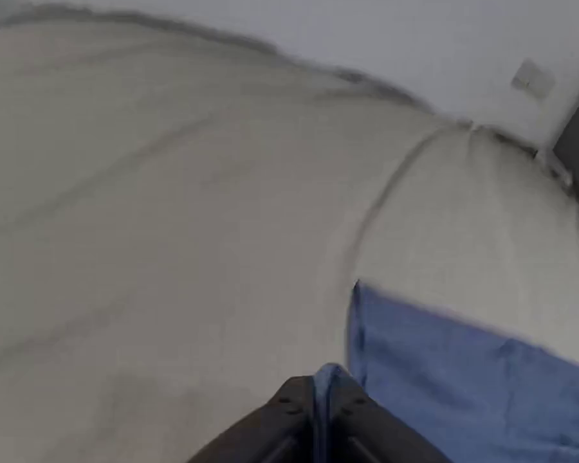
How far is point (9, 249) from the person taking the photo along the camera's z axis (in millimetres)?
301

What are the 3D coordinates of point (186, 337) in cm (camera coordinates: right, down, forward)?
(-9.1, 9.3, 30.7)

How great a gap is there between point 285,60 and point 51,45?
2.108 feet

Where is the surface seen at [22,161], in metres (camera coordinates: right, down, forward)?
(-0.345, -0.086, 0.388)

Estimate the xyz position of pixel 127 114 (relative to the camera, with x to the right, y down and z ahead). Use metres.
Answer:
(-0.261, -0.183, 0.530)

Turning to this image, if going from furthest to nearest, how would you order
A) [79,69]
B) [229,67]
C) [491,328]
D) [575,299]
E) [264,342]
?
[229,67] → [79,69] → [575,299] → [491,328] → [264,342]

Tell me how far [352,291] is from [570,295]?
47.0cm

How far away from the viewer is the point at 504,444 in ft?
0.93

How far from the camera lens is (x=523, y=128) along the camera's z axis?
1.18 metres

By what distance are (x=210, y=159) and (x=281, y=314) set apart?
259 mm

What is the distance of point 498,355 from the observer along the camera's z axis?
1.266 feet

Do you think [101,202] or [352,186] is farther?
[352,186]

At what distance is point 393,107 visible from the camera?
964mm

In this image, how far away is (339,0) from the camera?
0.93 m

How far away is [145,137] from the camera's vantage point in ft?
1.64

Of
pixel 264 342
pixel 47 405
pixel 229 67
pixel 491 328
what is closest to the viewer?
pixel 47 405

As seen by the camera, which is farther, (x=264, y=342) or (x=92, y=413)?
(x=264, y=342)

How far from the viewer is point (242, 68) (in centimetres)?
82.6

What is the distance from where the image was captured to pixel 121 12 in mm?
926

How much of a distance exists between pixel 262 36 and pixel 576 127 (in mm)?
1182

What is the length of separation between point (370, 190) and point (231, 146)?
0.757 feet

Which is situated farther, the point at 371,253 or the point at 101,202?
the point at 371,253

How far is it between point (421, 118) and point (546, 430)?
0.88 metres
